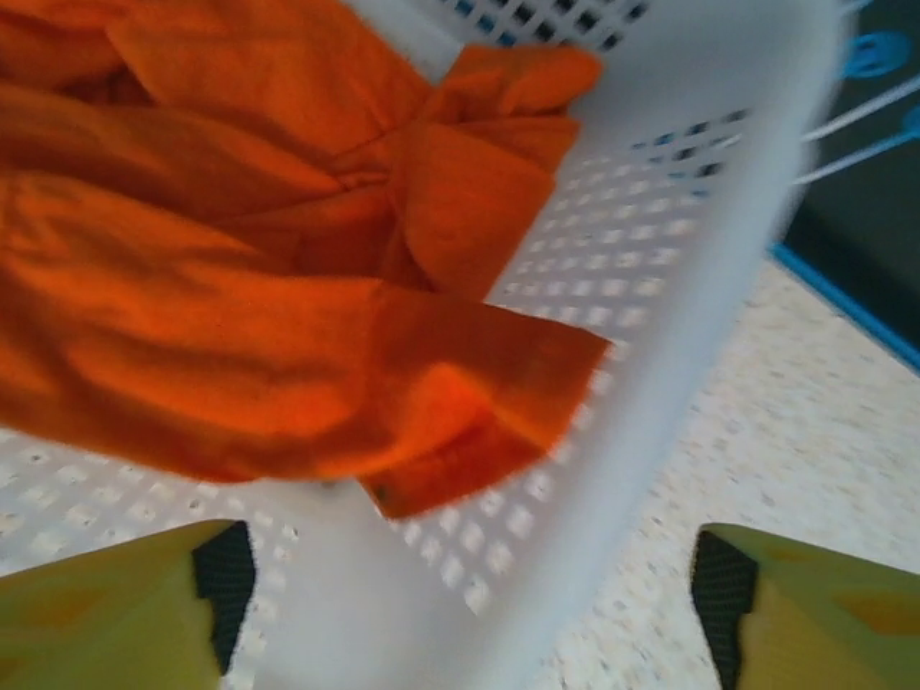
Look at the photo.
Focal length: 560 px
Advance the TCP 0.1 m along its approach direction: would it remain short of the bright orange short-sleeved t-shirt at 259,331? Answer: no
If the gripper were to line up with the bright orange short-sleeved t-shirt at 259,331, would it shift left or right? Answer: left
